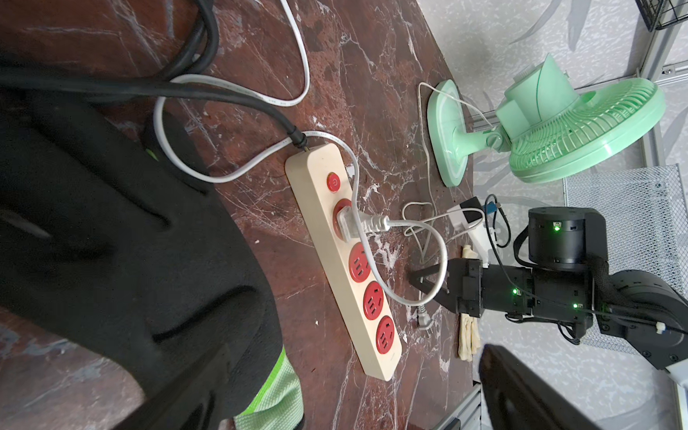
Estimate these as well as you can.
How far is it from the spot at pixel <255, 74> over to the spot at pixel <272, 301> (inches)? Just the number.

6.6

The spot at pixel <424, 314> from the spot at pixel <174, 389>, distance (inches)? Just the number.

16.8

How far away from the viewer does the spot at pixel <272, 301> sit (inches)? Just the number.

8.0

Camera-to-spot at pixel <347, 136> range (inches)? Just the number.

11.9

